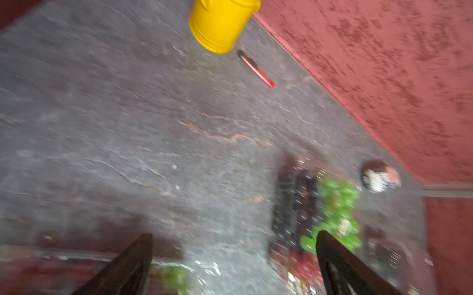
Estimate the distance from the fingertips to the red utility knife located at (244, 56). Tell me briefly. 0.335 m.
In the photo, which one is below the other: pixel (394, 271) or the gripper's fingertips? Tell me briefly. Pixel (394, 271) appears below the gripper's fingertips in the photo.
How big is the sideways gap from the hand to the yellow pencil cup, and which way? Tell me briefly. Best guess: 0.024 m left.
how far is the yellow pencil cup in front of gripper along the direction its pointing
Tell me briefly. 0.250 m more.
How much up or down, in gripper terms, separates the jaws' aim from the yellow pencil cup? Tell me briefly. Estimate: 0.137 m up.
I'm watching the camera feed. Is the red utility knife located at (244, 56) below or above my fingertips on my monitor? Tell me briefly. The red utility knife located at (244, 56) appears above the fingertips in the frame.
